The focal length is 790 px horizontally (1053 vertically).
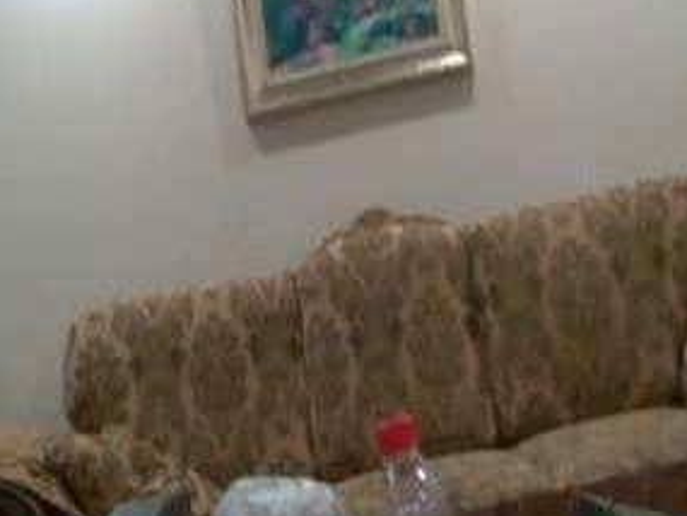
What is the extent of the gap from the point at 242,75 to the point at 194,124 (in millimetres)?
215

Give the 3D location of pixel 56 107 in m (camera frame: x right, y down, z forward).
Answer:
(-1.035, -0.407, 2.798)

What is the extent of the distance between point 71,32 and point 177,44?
0.39 m

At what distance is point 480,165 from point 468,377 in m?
0.66

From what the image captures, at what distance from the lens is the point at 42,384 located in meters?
2.75

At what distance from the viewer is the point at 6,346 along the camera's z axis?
2.76 metres

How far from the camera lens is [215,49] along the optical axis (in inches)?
110.11

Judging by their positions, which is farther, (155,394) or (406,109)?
(406,109)

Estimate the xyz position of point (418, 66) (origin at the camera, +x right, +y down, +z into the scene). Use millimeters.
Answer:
(260, -507, 2769)

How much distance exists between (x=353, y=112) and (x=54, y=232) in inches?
43.84

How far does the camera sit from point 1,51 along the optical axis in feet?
9.22

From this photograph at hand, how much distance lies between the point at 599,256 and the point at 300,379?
0.95 meters

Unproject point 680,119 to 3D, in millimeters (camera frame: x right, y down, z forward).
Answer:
(1177, -363, 2748)

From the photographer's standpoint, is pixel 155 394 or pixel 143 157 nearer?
pixel 155 394

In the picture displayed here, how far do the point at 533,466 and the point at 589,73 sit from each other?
1242 millimetres

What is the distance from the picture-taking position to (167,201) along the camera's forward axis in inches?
109.32

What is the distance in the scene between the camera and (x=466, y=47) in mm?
2764

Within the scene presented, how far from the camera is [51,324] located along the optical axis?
2763 millimetres

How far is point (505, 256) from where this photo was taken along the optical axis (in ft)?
7.94

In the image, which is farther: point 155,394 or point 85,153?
point 85,153

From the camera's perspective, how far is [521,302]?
2380mm
